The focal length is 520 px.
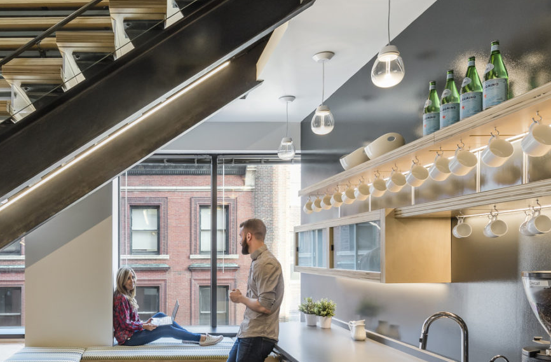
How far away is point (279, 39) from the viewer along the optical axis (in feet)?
11.4

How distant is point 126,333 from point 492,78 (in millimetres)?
3739

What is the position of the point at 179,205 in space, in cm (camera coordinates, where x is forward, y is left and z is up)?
(575, 109, -28)

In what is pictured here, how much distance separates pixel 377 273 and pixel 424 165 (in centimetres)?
67

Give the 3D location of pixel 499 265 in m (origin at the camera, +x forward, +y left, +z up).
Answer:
(2.67, -1.02, -0.42)

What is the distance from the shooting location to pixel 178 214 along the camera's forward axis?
5748 millimetres

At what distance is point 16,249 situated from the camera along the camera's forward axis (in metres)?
5.17

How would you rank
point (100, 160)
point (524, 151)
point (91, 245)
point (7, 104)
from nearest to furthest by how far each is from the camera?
point (524, 151)
point (7, 104)
point (100, 160)
point (91, 245)

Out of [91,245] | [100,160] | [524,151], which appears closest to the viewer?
[524,151]

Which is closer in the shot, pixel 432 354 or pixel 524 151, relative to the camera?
pixel 524 151

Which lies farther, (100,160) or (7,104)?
(100,160)

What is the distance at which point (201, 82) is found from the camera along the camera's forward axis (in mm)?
3822

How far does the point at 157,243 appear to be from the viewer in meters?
5.68

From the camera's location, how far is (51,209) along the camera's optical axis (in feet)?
12.4

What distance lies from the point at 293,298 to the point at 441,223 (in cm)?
322

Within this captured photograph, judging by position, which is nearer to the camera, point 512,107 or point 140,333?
point 512,107

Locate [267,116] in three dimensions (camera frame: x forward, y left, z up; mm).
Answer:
(5592, 127, 647)

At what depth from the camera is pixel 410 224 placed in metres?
3.08

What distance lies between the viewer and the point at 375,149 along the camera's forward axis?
11.1ft

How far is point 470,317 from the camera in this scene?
113 inches

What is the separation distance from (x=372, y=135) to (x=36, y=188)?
2537 millimetres

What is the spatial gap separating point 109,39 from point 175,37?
0.38 m

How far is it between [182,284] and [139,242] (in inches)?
26.9
